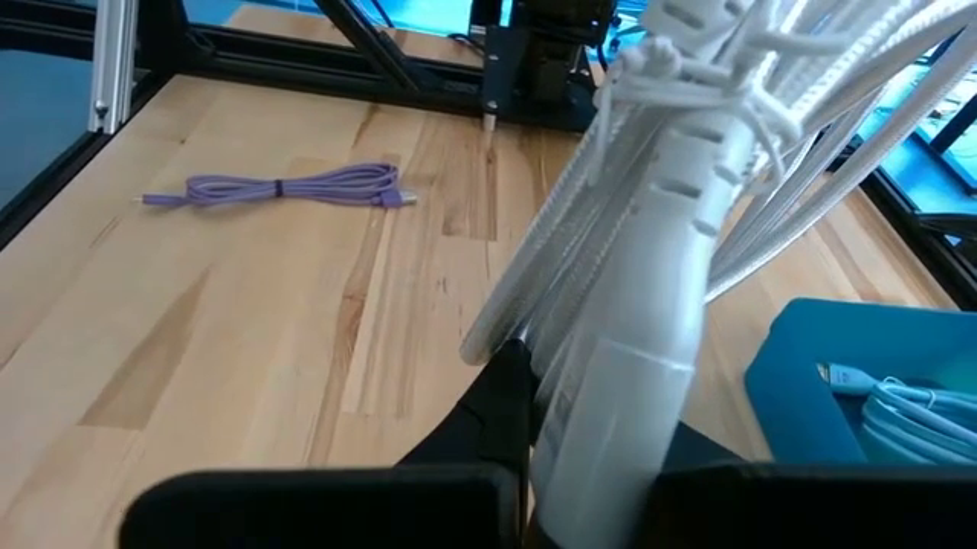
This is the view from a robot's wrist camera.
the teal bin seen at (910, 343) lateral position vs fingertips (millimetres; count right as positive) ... 263
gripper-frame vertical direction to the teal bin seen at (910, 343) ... down
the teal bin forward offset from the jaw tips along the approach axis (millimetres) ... 195
